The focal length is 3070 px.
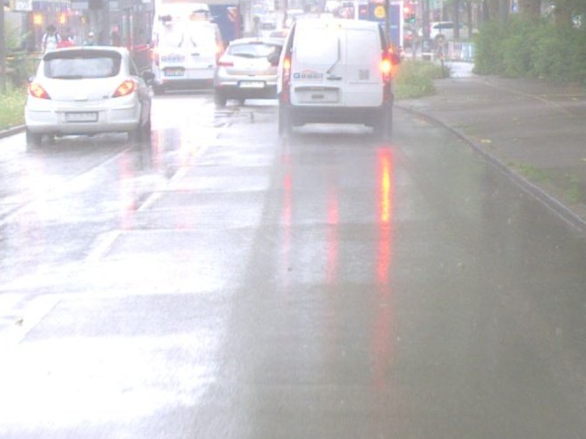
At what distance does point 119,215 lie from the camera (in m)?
44.2

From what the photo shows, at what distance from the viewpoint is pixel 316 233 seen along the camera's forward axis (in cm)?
4601

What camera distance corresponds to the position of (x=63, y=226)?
4424cm

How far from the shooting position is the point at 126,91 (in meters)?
44.1

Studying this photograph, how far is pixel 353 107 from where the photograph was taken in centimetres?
4583

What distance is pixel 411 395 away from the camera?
78.9 metres

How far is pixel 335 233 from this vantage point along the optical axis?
46021mm

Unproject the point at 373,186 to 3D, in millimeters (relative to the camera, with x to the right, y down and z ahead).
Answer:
(1202, -494, 45950)

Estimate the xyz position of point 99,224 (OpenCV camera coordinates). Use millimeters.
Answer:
(-2777, 74, 44282)

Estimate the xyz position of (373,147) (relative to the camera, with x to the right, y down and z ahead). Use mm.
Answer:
(1202, -1084, 45949)

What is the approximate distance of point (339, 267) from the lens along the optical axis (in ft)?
151

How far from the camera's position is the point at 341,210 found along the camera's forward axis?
46.0 m
